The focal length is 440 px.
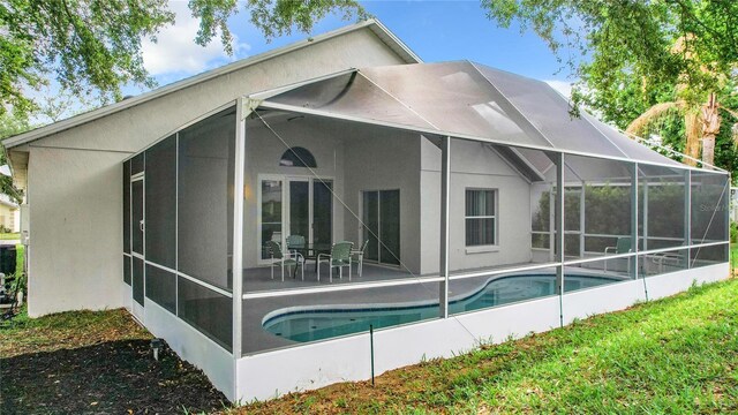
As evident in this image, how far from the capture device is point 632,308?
26.7ft

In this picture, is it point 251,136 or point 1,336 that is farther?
point 251,136

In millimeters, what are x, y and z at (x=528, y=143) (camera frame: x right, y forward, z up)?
(2390, 6652, 958)

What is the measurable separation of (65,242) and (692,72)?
36.9 ft

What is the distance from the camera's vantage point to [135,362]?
552cm

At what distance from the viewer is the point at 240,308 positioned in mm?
4023

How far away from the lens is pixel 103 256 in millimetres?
8547

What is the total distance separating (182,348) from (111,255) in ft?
14.2

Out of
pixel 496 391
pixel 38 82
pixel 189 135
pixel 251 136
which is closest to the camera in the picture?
pixel 496 391

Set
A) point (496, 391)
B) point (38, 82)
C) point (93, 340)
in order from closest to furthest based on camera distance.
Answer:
1. point (496, 391)
2. point (93, 340)
3. point (38, 82)

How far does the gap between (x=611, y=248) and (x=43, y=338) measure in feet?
42.2

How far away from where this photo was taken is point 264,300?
7902mm

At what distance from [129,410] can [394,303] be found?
4.63 meters

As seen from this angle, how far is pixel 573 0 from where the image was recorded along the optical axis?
6875 millimetres

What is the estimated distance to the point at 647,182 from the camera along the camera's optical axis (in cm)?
1032

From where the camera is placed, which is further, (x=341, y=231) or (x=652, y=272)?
(x=341, y=231)

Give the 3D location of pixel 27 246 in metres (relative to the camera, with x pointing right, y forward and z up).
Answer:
(-6.48, 8.43, -0.73)

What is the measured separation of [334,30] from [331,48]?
0.48 m

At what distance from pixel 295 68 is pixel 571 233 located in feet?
29.3

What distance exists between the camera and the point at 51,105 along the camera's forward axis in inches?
1161

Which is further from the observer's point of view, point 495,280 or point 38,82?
point 38,82

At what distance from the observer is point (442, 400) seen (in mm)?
4152

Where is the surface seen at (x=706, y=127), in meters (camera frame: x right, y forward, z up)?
(12.12, 15.97, 2.88)
